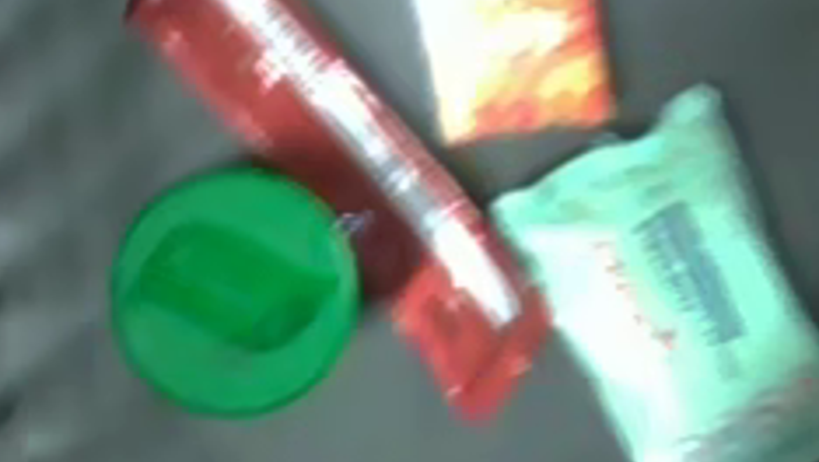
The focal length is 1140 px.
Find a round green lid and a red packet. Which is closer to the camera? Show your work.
Round green lid: at (232, 264), depth ≈ 29.8 cm
Red packet: at (218, 8), depth ≈ 36.2 cm
Comparison: 29.8 < 36.2
Closer to the camera: round green lid
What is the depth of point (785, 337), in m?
0.37
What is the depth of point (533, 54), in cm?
36.4
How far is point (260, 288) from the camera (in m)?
0.30
